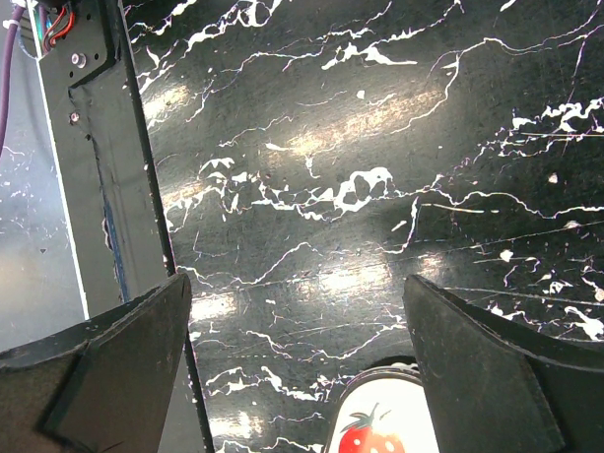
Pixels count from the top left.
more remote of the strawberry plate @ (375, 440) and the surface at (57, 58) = The surface at (57, 58).
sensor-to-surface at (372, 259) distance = 260 mm.
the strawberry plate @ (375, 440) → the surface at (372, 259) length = 124 mm.
